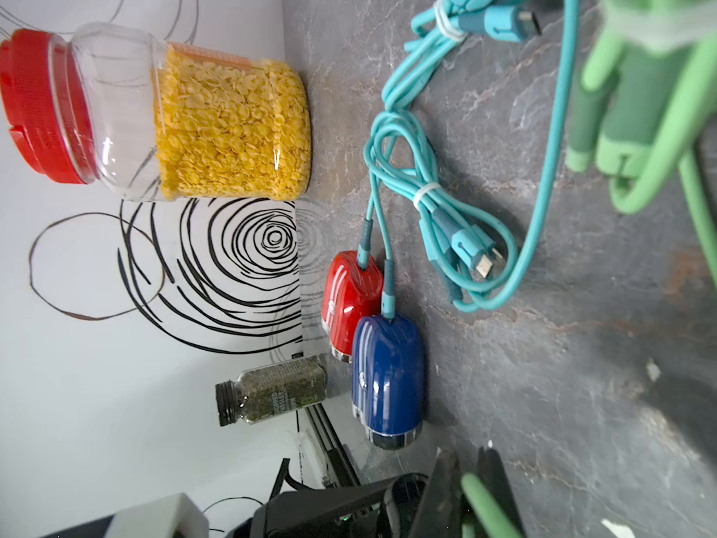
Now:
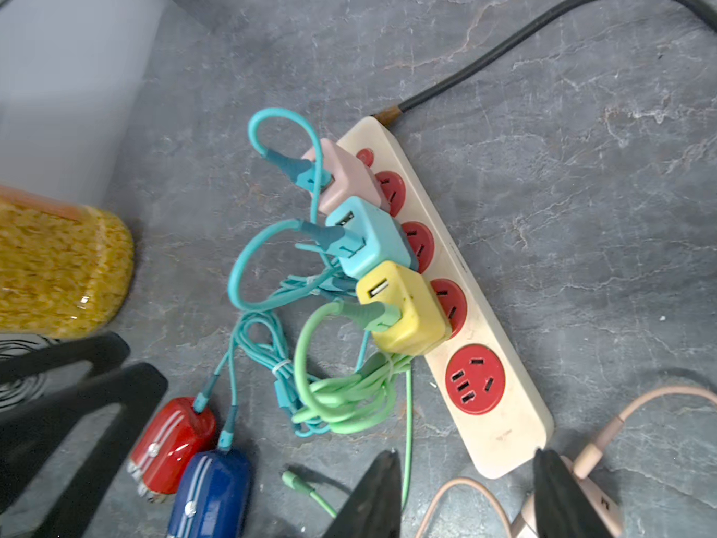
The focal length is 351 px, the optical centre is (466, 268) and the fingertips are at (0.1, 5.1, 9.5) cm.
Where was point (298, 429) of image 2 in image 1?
[457, 298]
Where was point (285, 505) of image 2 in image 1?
[465, 402]
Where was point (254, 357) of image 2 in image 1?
[394, 186]
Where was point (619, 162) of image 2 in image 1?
out of view
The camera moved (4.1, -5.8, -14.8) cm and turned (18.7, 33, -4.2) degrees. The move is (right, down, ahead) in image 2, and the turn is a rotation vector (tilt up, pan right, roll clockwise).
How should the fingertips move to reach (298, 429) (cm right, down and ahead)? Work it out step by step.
Match in image 1: (457, 298)
Lens distortion: small
With the camera's turn undone = (457, 298) rotated by (-18.7, -33, 4.2) degrees = (201, 437)
Shift in x = 201 - 298 = -97 px
Pixels from centre = 201 - 466 = -265 px
Depth = (focal length * move right - pixels from centre * move ahead) / shift = (351 * 4.1 - (-265) * (-14.8)) / (-97) = (1439.1 - 3922) / (-97) = -2482.9 / (-97) = 25.6 cm
Right of the camera: about -12.3 cm
Down from the camera: about 11.0 cm
Offset = (right, down, depth) - fingertips = (-12.3, 11.0, 25.6) - (0.1, 5.1, 9.5) = (-12.4, 5.9, 16.1) cm
Between the fingers? no
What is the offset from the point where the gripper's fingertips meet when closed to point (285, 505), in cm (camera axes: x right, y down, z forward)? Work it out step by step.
Match in image 1: (465, 402)
Lens distortion: small
With the camera's turn undone = (465, 402) rotated by (-18.7, -33, 4.2) degrees = (181, 608)
Shift in x = 181 - 285 = -104 px
Pixels from centre = 181 - 466 = -285 px
Depth = (focal length * move right - pixels from centre * move ahead) / shift = (351 * 4.1 - (-285) * (-14.8)) / (-104) = (1439.1 - 4218) / (-104) = -2778.9 / (-104) = 26.7 cm
Right of the camera: about -13.8 cm
Down from the camera: about 16.8 cm
Offset = (right, down, depth) - fingertips = (-13.8, 16.8, 26.7) - (0.1, 5.1, 9.5) = (-13.9, 11.7, 17.2) cm
Between the fingers? no
